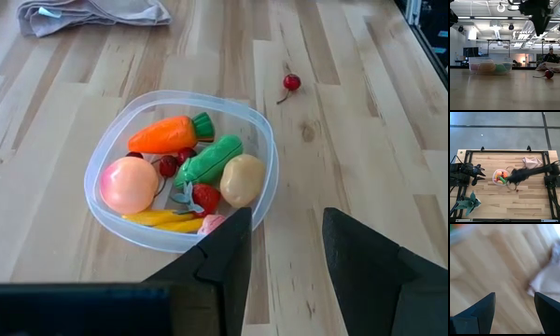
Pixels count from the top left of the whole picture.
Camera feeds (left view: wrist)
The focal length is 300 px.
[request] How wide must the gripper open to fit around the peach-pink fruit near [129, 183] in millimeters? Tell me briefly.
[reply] Around 54mm, I'd say.
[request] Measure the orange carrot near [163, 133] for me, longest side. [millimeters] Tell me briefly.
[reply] Somewhere around 91mm.
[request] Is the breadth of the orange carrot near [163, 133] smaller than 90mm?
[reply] yes
